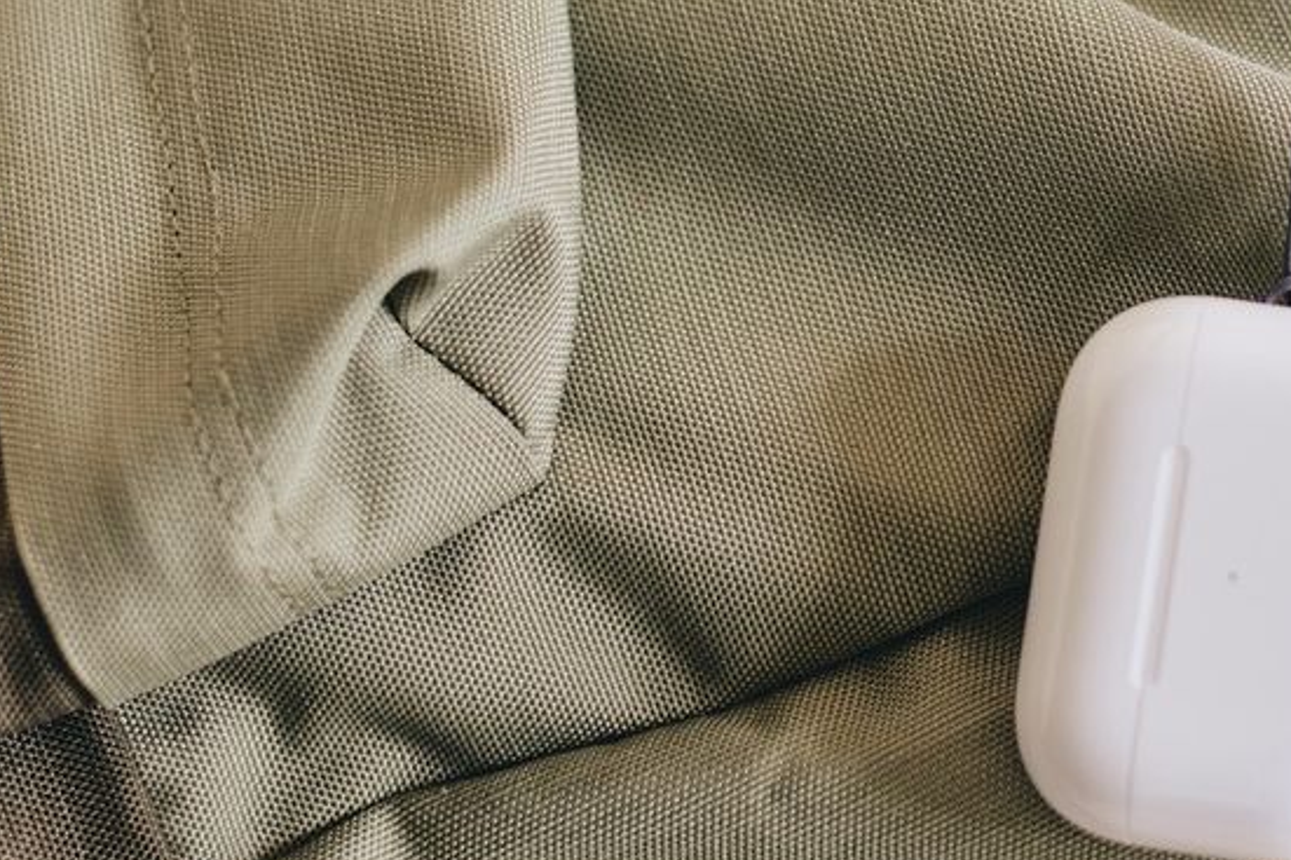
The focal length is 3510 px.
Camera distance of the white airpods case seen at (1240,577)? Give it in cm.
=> 36.9 cm
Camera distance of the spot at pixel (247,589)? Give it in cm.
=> 36.5 cm
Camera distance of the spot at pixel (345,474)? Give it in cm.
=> 37.2 cm
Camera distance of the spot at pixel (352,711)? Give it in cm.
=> 38.2 cm
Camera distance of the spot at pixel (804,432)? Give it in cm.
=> 38.8 cm
